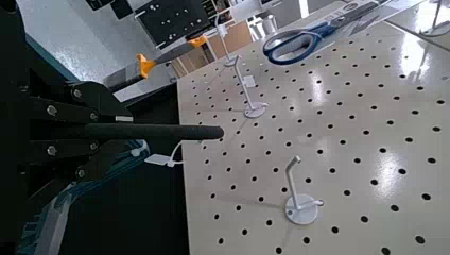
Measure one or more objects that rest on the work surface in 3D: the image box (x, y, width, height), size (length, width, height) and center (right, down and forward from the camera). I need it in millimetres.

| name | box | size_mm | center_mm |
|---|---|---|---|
| white metal hook | [285, 156, 39, 69] | [58, 32, 28] | [83, 68, 238] |

